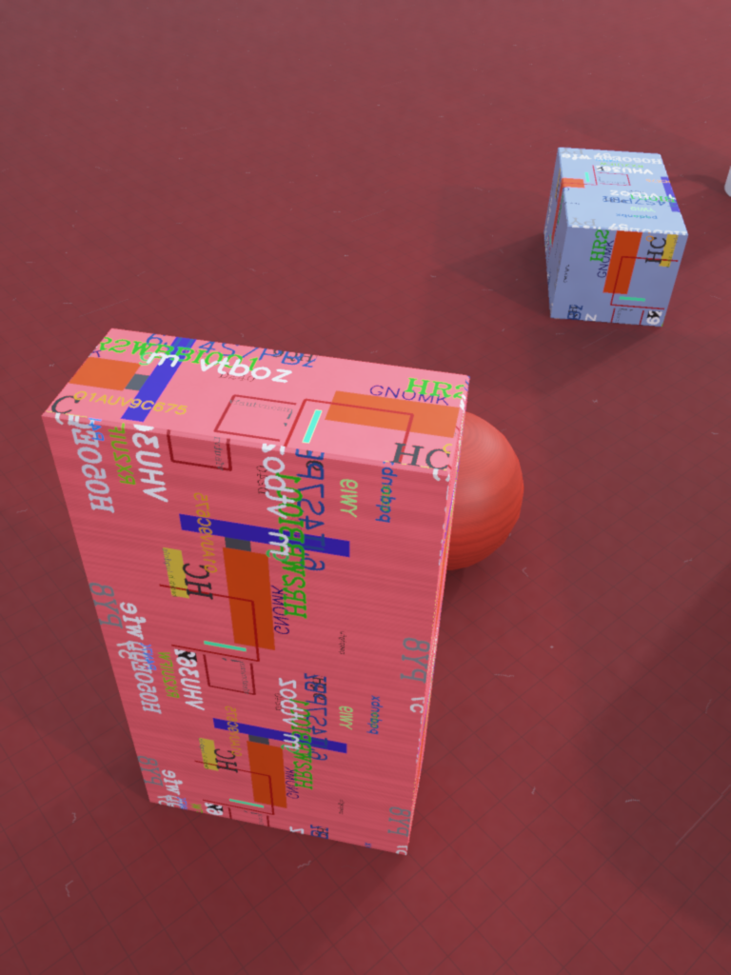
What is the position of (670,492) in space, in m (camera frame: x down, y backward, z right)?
(0.003, -0.433, 0.151)

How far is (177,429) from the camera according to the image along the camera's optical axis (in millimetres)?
189

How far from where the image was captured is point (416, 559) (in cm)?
19.8

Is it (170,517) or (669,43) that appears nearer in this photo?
(170,517)

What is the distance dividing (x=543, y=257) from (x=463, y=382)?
44.6 cm

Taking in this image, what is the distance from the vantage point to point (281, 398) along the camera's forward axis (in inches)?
7.79

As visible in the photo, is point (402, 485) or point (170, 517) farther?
point (170, 517)

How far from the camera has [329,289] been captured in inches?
22.65

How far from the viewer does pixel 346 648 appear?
225mm

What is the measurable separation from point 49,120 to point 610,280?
1.803 feet

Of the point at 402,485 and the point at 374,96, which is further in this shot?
the point at 374,96

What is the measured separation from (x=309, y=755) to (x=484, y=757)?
0.282 feet

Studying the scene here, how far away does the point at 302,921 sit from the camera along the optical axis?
0.277m

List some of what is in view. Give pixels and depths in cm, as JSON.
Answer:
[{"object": "box", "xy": [612, 237], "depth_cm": 51.4}]

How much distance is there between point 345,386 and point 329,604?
54mm

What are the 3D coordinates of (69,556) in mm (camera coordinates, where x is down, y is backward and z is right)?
(31, -392, -133)

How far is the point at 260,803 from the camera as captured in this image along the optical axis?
0.949 feet

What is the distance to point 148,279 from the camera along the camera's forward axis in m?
0.580
